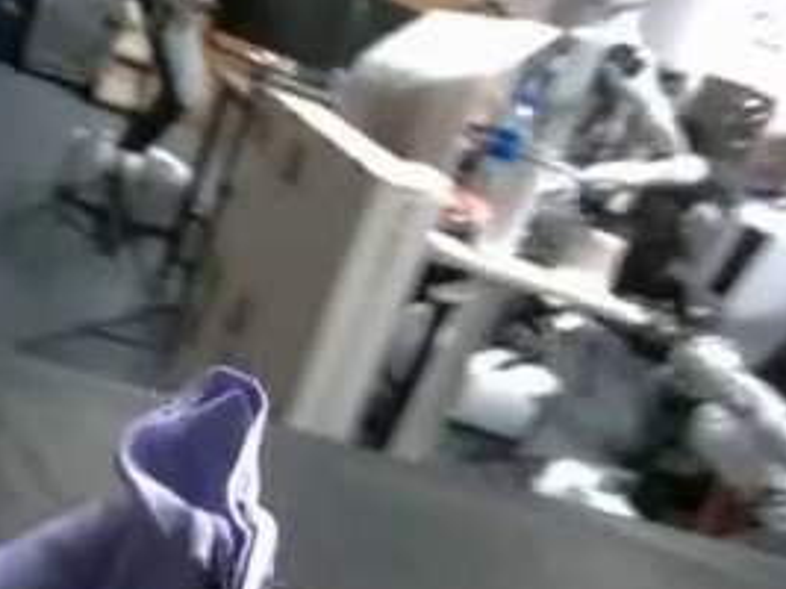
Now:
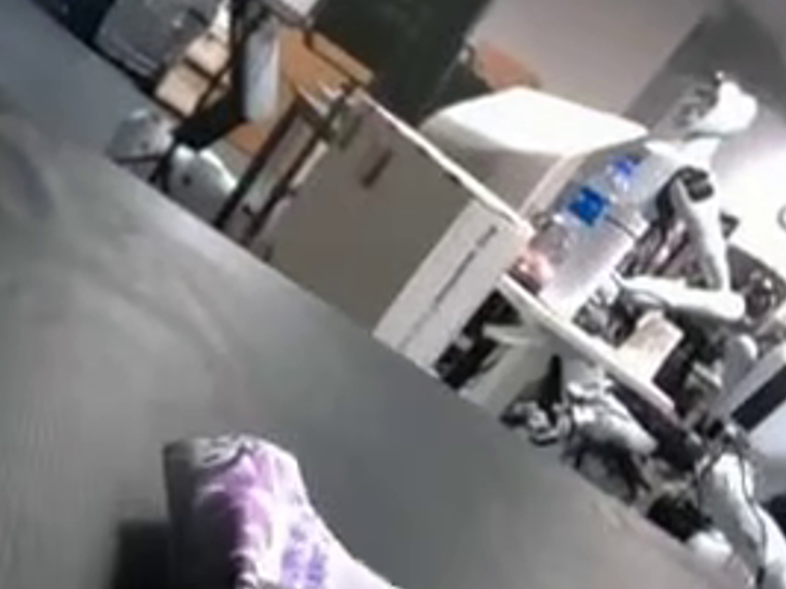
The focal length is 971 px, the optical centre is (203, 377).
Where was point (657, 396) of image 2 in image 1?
[618, 308]
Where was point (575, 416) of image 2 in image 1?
[557, 325]
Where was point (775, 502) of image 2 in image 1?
[767, 357]
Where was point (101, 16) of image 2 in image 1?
[24, 37]
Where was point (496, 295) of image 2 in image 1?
[432, 263]
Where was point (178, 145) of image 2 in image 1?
[124, 154]
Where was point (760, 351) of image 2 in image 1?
[722, 216]
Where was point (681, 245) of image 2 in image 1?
[632, 118]
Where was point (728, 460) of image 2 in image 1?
[704, 341]
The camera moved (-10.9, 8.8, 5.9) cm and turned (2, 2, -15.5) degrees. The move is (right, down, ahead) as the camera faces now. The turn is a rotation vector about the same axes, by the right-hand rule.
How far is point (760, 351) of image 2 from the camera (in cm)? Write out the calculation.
Match in image 1: (722, 216)
Lens distortion: small
Without the rotation = (722, 216) rotated by (-2, -2, 15.5) degrees = (697, 390)
Shift in x = 697 − 760 = -63 px
Pixels from centre = 697 − 203 = 494 px
Depth = (focal length × move right − pixels from centre × move ahead) ÷ shift = (971 × (-10.9) − 494 × 5.9) ÷ (-63) = (-10583.9 − 2914.6) ÷ (-63) = -13498.5 ÷ (-63) = 214.3 cm
